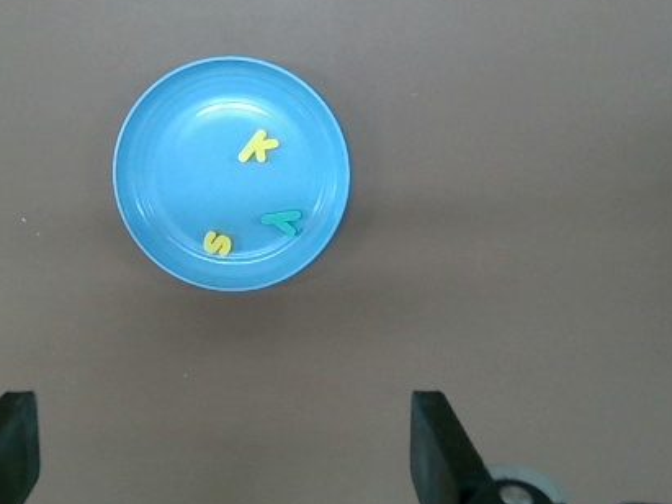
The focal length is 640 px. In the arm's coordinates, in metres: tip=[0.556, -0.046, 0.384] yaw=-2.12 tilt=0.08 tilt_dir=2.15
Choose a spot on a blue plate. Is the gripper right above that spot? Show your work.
Blue plate: at (231, 159)
Spot straight below the gripper: (270, 165)
Gap right in the picture: about -0.033 m
Gap up in the picture: about 0.006 m
Picture right, in the arm's axes = (cos(yaw), sin(yaw)) = (cos(-2.12), sin(-2.12)) = (-0.522, -0.853)
Picture up, in the arm's axes = (-sin(yaw), cos(yaw)) = (0.853, -0.522)
Move = gap right * picture right + gap up * picture up = -0.033 * (-0.522, -0.853) + 0.006 * (0.853, -0.522) = (0.022, 0.025) m
Goal = tip + move = (0.556, -0.046) + (0.022, 0.025) = (0.578, -0.021) m
Distance to move = sqrt(0.022^2 + 0.025^2) = 0.033 m
Lined up (within 0.02 m)? 0.033 >= 0.02, so no
